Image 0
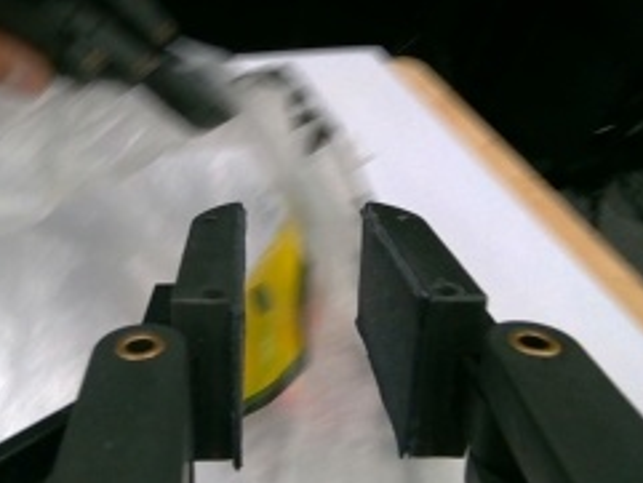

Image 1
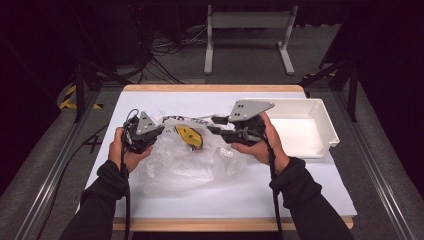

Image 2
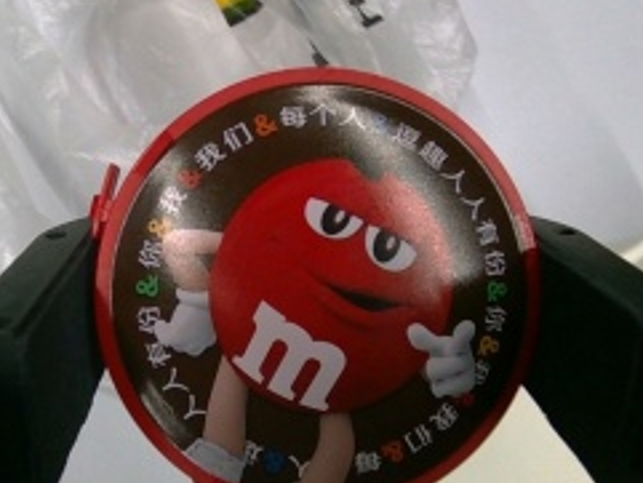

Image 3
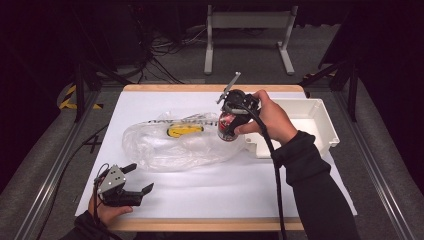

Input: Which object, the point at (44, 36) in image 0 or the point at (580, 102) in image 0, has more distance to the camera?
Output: point at (580, 102) in image 0
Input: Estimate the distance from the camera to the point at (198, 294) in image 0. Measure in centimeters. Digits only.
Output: 7.5
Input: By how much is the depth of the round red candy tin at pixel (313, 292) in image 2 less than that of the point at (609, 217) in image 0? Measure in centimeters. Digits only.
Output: 159.5
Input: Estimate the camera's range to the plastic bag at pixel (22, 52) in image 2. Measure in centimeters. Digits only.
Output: 24.1
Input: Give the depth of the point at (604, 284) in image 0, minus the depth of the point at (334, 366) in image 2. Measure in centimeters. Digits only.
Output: 38.2
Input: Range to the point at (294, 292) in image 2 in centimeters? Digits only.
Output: 8.2
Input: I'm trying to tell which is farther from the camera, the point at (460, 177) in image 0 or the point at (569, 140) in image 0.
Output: point at (569, 140) in image 0
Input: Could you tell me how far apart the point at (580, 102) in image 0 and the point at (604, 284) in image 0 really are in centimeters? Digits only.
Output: 119.0
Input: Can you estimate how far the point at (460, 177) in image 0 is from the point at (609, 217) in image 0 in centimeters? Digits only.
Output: 135.6
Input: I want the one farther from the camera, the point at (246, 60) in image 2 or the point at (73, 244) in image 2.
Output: point at (246, 60) in image 2
